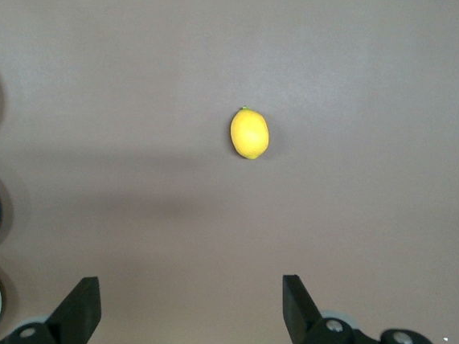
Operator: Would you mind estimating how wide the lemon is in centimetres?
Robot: 7.6
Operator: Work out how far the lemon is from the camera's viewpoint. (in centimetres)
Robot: 52.5
